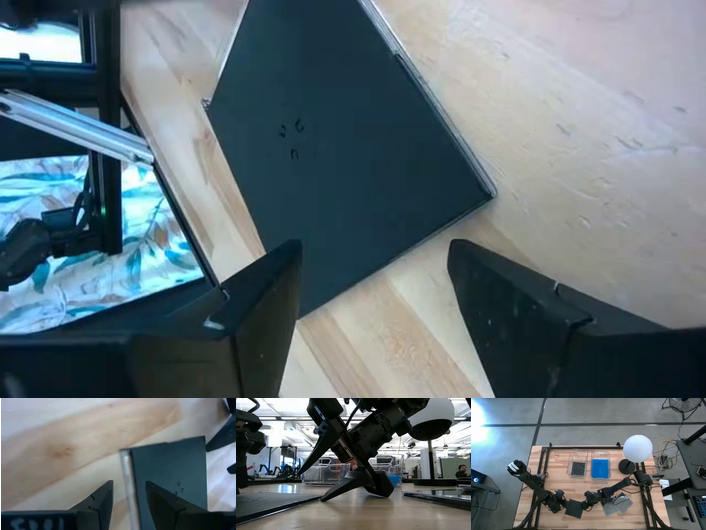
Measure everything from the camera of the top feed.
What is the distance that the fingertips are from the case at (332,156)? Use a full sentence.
The gap between the jaw tips and the case at (332,156) is about 4.9 cm.
